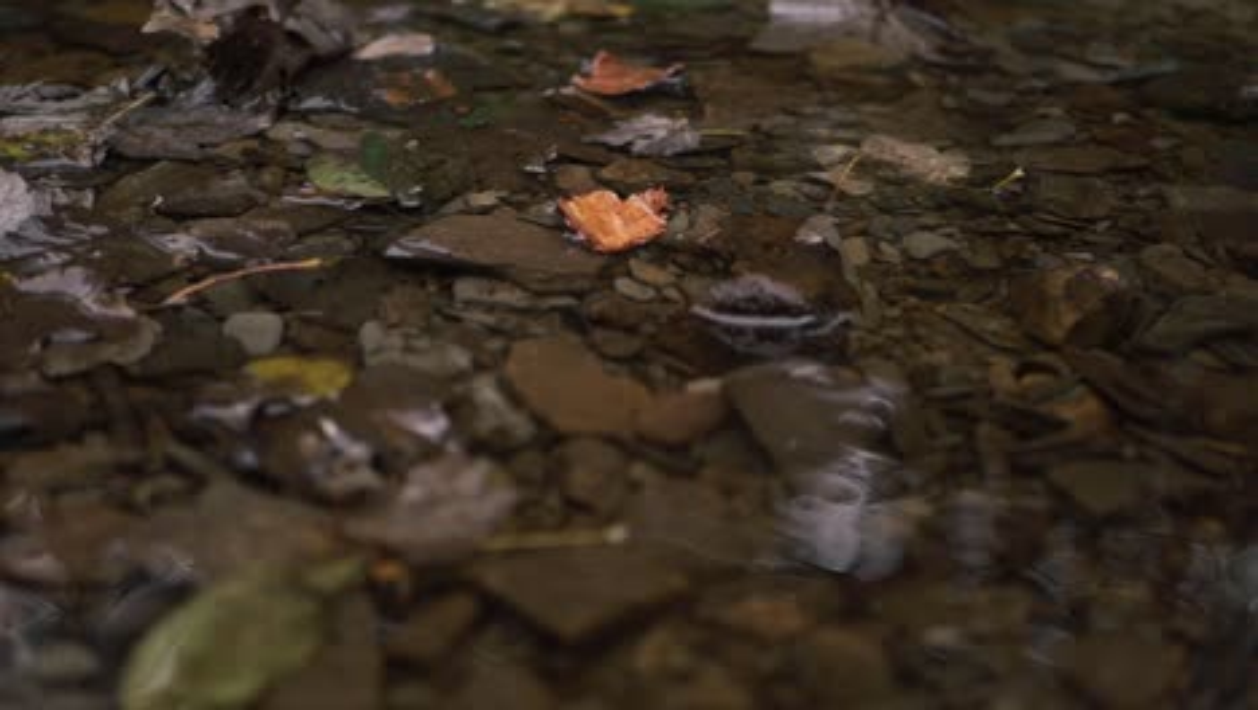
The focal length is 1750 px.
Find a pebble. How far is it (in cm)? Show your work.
Location: (581, 587)
Opposite edges: (482, 587), (686, 587)
Size in the image = 686 - 482 = 204 px
Actual size ~ 9.1 cm
Depth = focal length * actual size / size in the image = 1750 * 9.1 / 204 = 78.1 cm
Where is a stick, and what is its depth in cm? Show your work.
Location: (240, 275)
Opposite edges: (162, 302), (321, 259)
Size in the image = sqrt((321 - 162)**2 + (302 - 259)**2) = 165 px
Actual size ~ 8.8 cm
Depth = focal length * actual size / size in the image = 1750 * 8.8 / 165 = 93.3 cm
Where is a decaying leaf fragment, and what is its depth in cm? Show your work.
Location: (616, 219)
Opposite edges: (568, 219), (665, 219)
Size in the image = 665 - 568 = 97 px
Actual size ~ 5.7 cm
Depth = focal length * actual size / size in the image = 1750 * 5.7 / 97 = 102.8 cm
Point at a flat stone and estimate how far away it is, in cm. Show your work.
Location: (501, 251)
Opposite edges: (393, 243), (600, 267)
Size in the image = sqrt((600 - 393)**2 + (267 - 243)**2) = 208 px
Actual size ~ 11.8 cm
Depth = focal length * actual size / size in the image = 1750 * 11.8 / 208 = 99.3 cm
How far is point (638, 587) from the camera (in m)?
0.782
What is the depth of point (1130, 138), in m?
1.187
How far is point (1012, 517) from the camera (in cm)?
83.7
